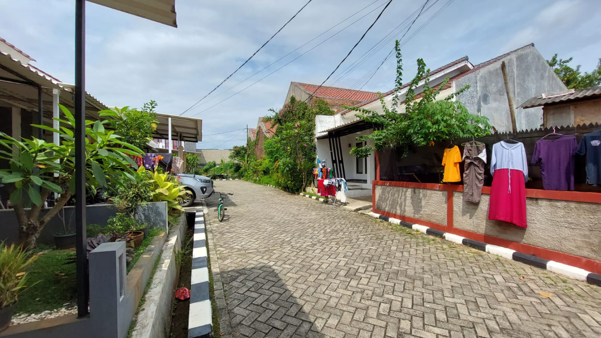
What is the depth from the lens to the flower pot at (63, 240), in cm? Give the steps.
Edges: (54, 240), (75, 240)
Actual size across the view: about 27.0 cm
Size in the image = 75 - 54 = 21 px
Focal length: about 260 px
Depth = focal length * actual size / size in the image = 260 * 27.0 / 21 = 334.3 cm
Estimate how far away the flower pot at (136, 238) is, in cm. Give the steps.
Edges: (135, 230), (135, 248)
Actual size across the view: about 23.9 cm
Size in the image = 248 - 230 = 18 px
Depth = focal length * actual size / size in the image = 260 * 23.9 / 18 = 345.2 cm
